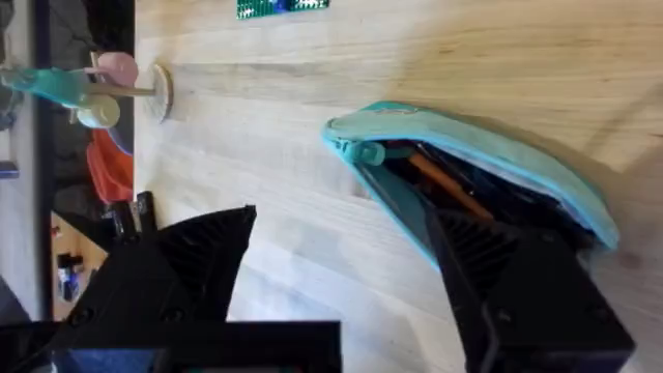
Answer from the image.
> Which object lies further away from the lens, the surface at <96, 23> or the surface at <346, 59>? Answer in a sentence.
Of the surface at <96, 23> and the surface at <346, 59>, the more distant from the viewpoint is the surface at <96, 23>.
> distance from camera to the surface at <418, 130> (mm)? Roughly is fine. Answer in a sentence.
The surface at <418, 130> has a depth from the camera of 244 millimetres.
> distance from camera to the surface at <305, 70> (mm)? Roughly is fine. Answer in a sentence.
The distance from the camera to the surface at <305, 70> is 435 millimetres.
